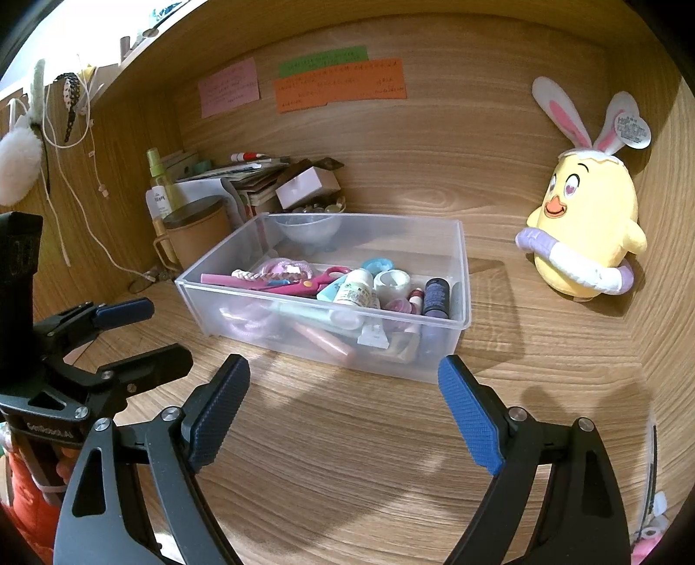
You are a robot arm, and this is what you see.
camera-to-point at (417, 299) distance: 0.256 m.
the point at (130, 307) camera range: 0.168 m.
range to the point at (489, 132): 0.279 m.
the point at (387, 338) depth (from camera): 0.181 m.
